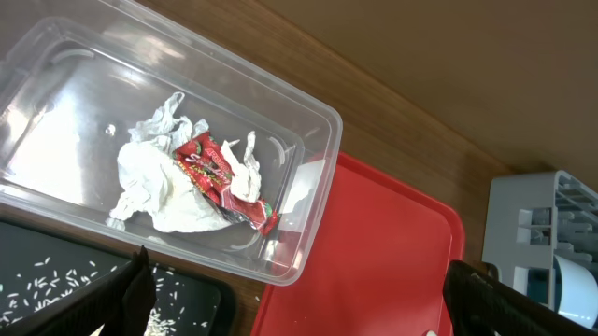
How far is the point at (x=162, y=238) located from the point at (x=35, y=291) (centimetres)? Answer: 11.2
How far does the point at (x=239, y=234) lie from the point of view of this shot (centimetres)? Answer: 35.3
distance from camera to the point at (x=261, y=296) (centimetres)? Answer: 35.5
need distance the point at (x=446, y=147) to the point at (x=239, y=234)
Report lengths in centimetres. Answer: 38.8
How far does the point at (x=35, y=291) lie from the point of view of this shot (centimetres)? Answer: 27.3
